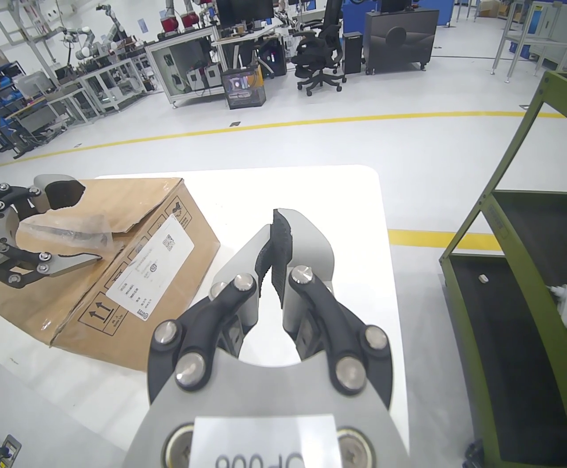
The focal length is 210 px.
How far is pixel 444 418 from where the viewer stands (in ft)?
1.943

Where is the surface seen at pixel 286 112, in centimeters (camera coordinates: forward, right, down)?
(233.0, 14.3, -129.3)

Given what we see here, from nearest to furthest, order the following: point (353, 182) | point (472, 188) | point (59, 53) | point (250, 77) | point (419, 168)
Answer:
point (353, 182) < point (472, 188) < point (419, 168) < point (250, 77) < point (59, 53)

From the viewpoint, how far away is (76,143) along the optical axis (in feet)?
10.335

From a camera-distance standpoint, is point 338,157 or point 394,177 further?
point 338,157

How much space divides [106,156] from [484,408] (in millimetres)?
3581

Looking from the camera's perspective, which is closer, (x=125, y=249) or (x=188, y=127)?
(x=125, y=249)

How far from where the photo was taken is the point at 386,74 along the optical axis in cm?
261.4

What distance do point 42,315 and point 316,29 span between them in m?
4.019

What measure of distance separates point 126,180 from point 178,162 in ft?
6.228

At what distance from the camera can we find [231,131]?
2270mm

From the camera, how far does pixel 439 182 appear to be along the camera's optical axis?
1.257 meters

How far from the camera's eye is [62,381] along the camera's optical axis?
0.306 metres

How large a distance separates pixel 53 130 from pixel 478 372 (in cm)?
626.1

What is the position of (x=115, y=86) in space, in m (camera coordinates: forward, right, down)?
(3.888, -3.048, -2.753)

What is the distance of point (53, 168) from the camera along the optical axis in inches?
104.88

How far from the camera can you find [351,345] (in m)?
0.064

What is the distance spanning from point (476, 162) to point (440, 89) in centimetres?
138.2

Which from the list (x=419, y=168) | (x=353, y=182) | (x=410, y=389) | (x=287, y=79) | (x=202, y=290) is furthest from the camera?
(x=287, y=79)

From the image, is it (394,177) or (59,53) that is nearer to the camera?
(394,177)

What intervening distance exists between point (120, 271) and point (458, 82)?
3422mm

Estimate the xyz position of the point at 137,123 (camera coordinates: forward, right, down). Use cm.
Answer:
(309.7, -203.0, -158.0)

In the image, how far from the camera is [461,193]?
1.166 m
